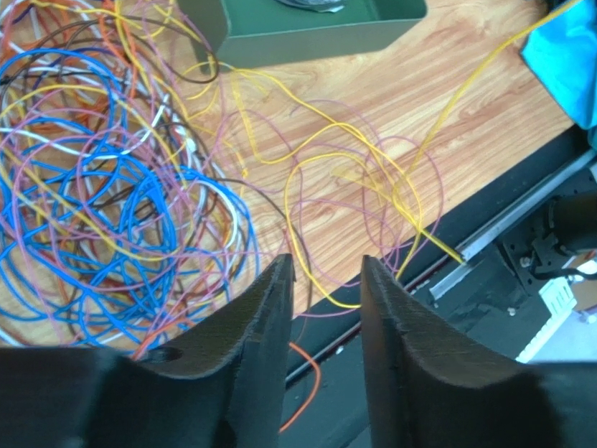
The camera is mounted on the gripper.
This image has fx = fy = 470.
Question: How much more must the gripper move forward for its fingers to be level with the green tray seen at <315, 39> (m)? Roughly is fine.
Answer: 0.25

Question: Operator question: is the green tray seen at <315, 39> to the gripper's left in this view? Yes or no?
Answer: yes

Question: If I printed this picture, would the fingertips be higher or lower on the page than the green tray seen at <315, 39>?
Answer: lower

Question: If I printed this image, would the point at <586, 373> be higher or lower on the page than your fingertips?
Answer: lower

